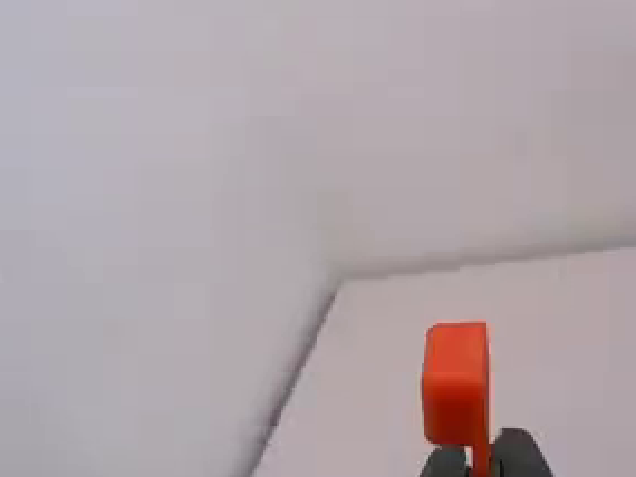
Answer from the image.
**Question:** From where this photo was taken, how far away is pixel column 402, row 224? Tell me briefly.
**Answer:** The depth of pixel column 402, row 224 is 99.4 cm.

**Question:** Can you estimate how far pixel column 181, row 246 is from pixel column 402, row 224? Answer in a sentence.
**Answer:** The estimated distance from pixel column 181, row 246 to pixel column 402, row 224 is 32.4 cm.

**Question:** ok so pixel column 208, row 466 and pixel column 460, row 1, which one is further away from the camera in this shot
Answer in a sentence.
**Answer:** Of pixel column 208, row 466 and pixel column 460, row 1, the more distant from the viewpoint is pixel column 460, row 1.

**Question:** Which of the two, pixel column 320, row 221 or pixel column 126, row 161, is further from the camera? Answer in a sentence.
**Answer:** Of the two, pixel column 320, row 221 and pixel column 126, row 161, the farther is pixel column 320, row 221.

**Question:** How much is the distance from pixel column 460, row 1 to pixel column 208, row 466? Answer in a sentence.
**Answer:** The segment joining pixel column 460, row 1 and pixel column 208, row 466 has a length of 49.0 cm.

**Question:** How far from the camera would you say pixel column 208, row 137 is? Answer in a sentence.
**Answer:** The distance from the camera to pixel column 208, row 137 comes out to 81.3 cm.

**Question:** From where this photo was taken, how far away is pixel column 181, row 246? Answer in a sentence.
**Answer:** From where the picture was taken, pixel column 181, row 246 is about 74.3 cm away.

